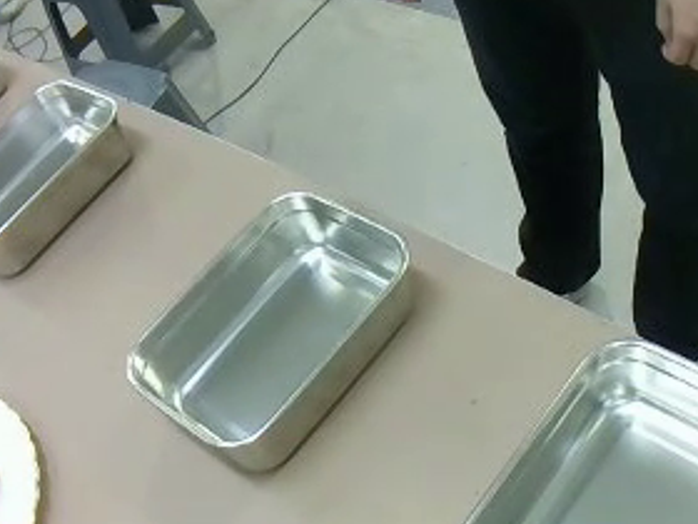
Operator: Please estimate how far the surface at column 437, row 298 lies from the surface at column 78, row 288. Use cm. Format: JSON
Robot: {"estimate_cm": 30.6}
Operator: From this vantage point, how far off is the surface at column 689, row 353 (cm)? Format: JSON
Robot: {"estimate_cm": 143.3}
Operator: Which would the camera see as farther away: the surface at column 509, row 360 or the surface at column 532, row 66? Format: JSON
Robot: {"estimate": "surface at column 532, row 66"}
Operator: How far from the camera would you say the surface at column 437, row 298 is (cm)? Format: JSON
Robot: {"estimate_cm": 61.9}
